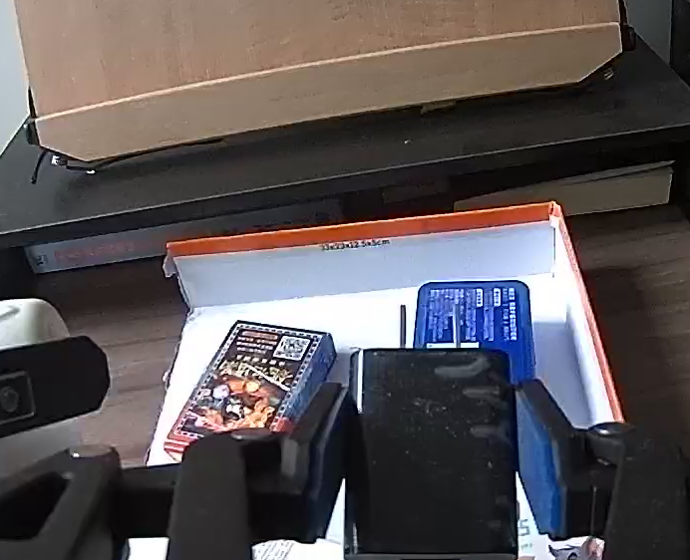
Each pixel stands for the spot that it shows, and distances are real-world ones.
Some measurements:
**Question:** What is the distance between the spot at (0,294) and the spot at (603,55), measured point to point?
**Answer:** Approximately 42.8 centimetres.

**Question:** Find the depth of the spot at (291,470).
**Answer:** Approximately 10.0 centimetres.

**Question:** I want to know how far the spot at (652,372) is from the camera.
**Answer:** Approximately 35.4 centimetres.

**Question:** Which is further into the scene, the spot at (51,533) or the spot at (603,55)?
**Answer:** The spot at (603,55).

**Question:** The spot at (262,271) is how far from the camera?
**Answer:** Approximately 43.5 centimetres.

**Question:** The spot at (216,462) and the spot at (0,294): which is further from the camera?
**Answer:** The spot at (0,294).

